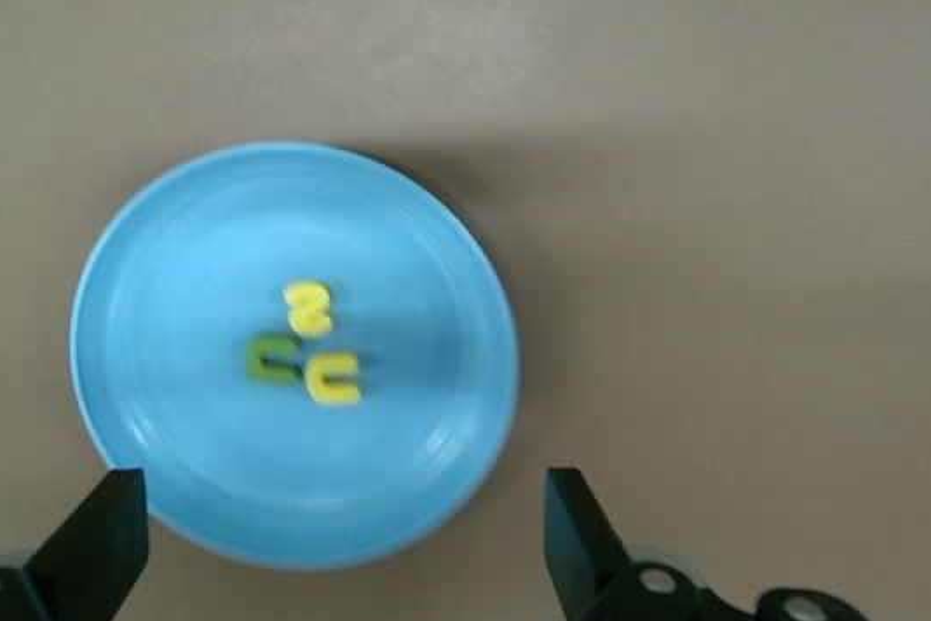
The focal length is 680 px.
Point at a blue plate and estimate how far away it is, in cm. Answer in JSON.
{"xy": [274, 477], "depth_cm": 32.3}
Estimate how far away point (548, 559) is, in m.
0.147
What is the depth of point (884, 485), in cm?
32.3
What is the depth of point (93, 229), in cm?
31.3
